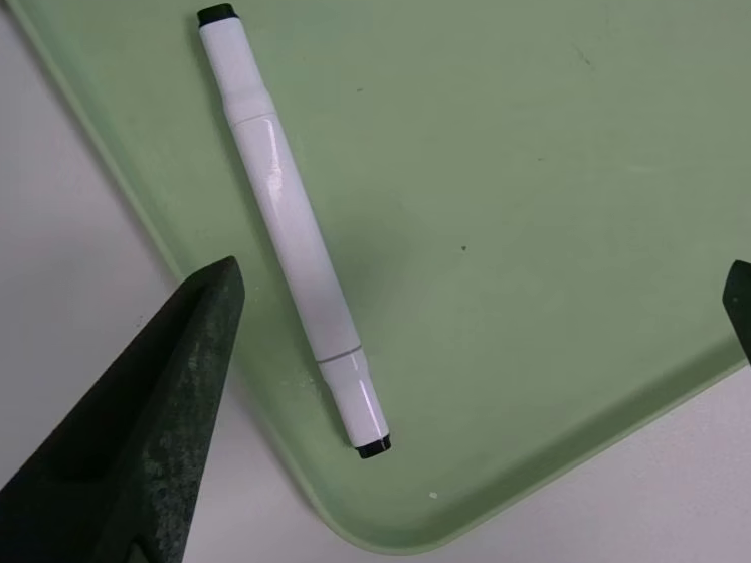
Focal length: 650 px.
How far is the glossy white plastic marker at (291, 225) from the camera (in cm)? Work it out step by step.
True size ≈ 15.3 cm
Endpoints: (211, 7), (376, 454)
Size in pixels = √((376 - 211)² + (454 - 7)²) = 476 px
Distance = focal length · true size / size in pixels = 650 · 15.3 / 476 = 20.9 cm
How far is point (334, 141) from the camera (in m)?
0.222
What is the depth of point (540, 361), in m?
0.238
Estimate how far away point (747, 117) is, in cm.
24.1
